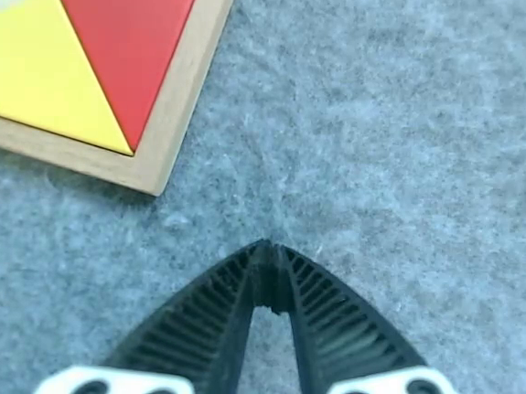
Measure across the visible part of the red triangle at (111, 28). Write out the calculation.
Physical span ≈ 3.9 cm
Endpoints: (67, 11), (172, 52)
Span in the image = √((172 − 67)² + (52 − 11)²) = 113 px
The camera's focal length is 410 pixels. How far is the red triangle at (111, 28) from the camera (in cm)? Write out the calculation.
Depth = focal length × physical span / span in the image = 410 × 3.9 / 113 = 14.2 cm
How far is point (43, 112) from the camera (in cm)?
13.4
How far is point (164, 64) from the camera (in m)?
0.138
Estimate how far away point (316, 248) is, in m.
0.135
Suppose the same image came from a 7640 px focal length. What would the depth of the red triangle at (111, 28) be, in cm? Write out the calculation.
Depth = focal length × physical span / span in the image = 7640 × 3.9 / 113 = 263.7 cm
